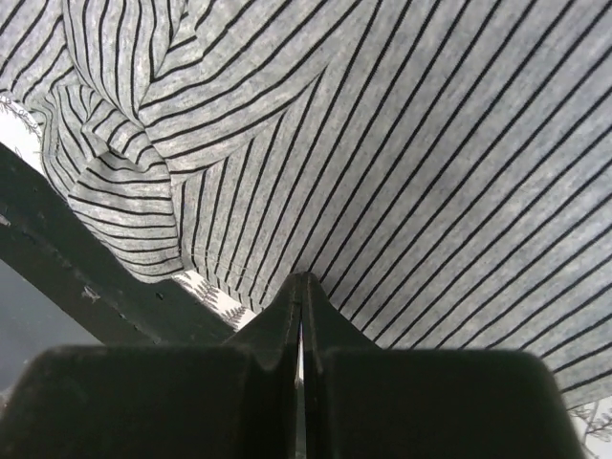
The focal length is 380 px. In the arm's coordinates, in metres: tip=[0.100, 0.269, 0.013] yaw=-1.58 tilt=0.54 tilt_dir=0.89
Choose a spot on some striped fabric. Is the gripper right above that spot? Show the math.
Striped fabric: at (408, 152)
Where the gripper would land: (312, 269)
Error right in the picture ≈ 0.031 m
Error up in the picture ≈ 0.055 m
Picture right, in the arm's axes = (cos(yaw), sin(yaw)) = (cos(-1.58), sin(-1.58)) = (-0.009, -1.000)
Picture up, in the arm's axes = (-sin(yaw), cos(yaw)) = (1.000, -0.009)
Move = error right × picture right + error up × picture up = 0.031 × (-0.009, -1.000) + 0.055 × (1.000, -0.009) = (0.055, -0.031) m
New position = tip + move = (0.100, 0.269) + (0.055, -0.031) = (0.155, 0.238) m
Length of the move = √(0.055² + (-0.031)²) = 0.063 m
Lined up (within 0.02 m)? 0.063 ≥ 0.02, so no
